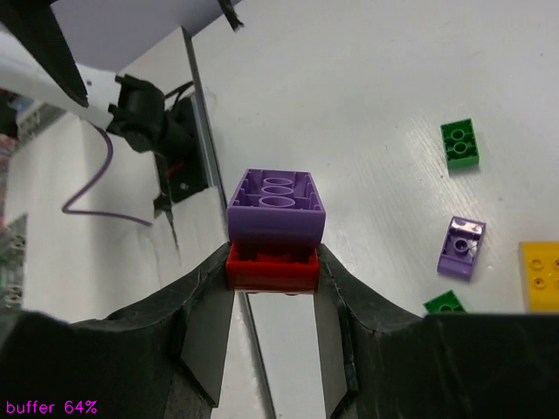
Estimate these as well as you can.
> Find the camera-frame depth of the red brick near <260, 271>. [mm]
115 mm
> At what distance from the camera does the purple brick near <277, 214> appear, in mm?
109 mm
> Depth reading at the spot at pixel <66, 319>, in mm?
618 mm
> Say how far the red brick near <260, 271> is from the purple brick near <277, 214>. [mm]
21 mm
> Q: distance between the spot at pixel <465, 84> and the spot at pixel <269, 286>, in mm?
401 mm
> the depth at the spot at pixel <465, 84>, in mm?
406 mm
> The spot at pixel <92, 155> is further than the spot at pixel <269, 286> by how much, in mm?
613 mm
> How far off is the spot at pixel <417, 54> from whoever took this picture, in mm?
447 mm
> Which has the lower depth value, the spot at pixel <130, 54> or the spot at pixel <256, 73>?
The spot at pixel <256, 73>
